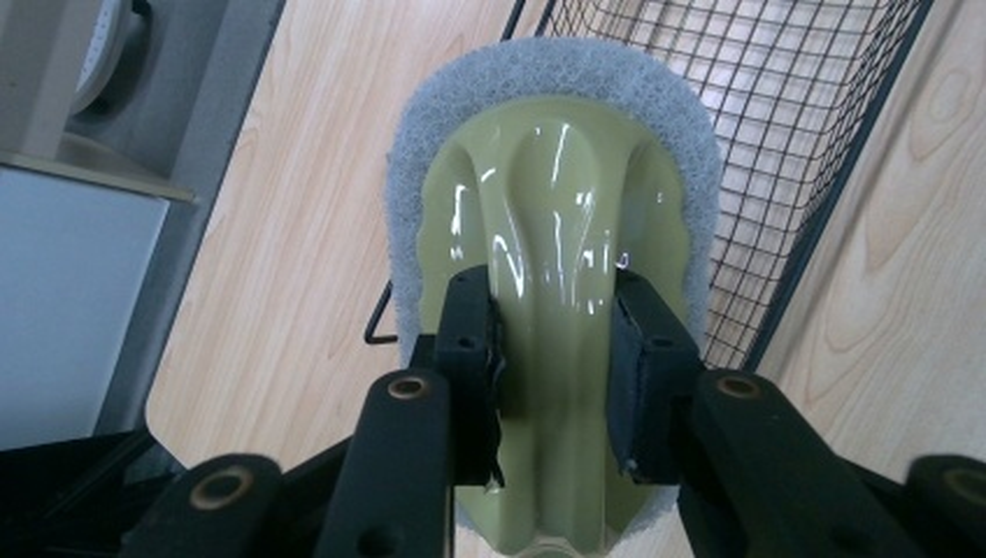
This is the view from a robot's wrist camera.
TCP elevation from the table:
18.8 centimeters
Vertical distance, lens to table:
29.5 centimeters
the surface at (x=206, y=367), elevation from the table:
0.0 centimeters
